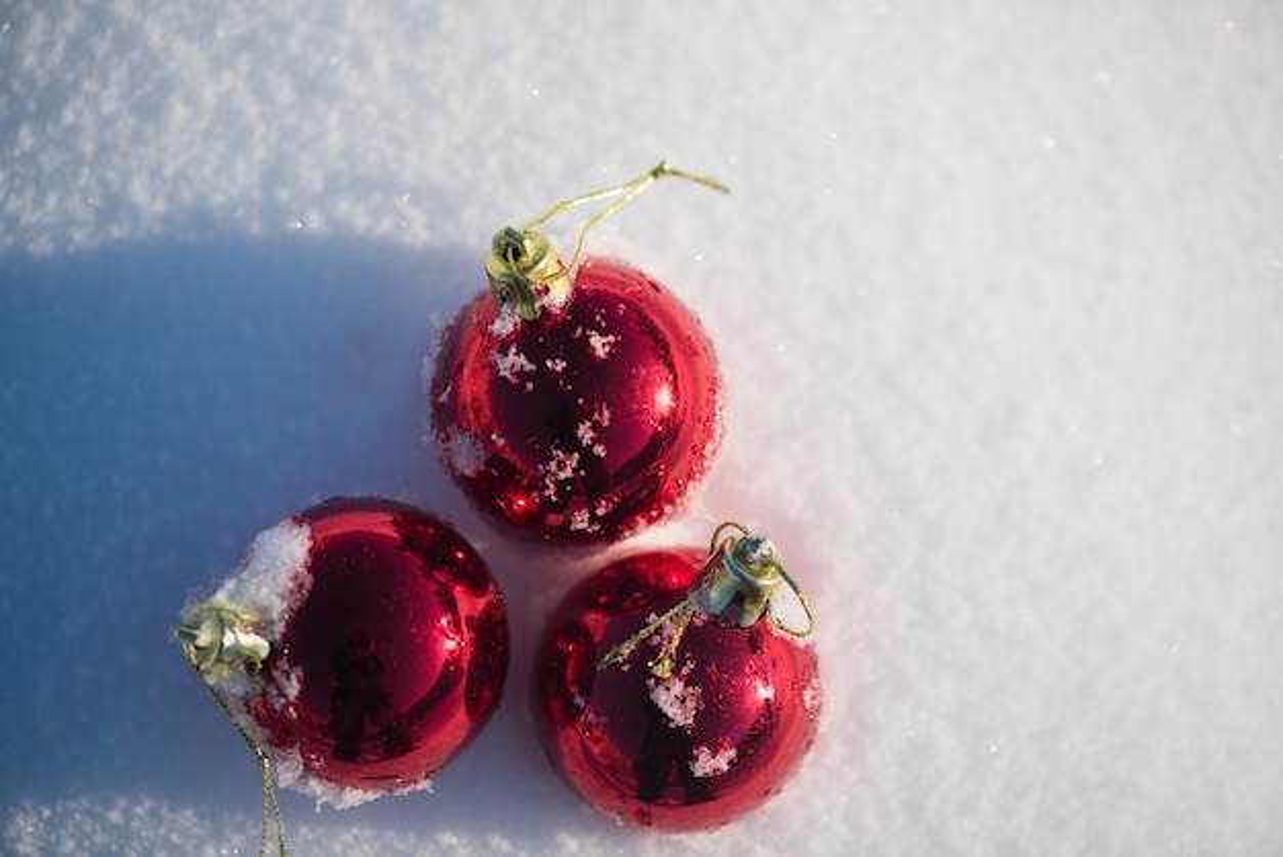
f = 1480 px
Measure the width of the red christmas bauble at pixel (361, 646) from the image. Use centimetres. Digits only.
6.0

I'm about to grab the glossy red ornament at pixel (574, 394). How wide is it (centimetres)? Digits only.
6.0

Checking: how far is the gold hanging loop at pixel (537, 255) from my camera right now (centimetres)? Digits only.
28.5

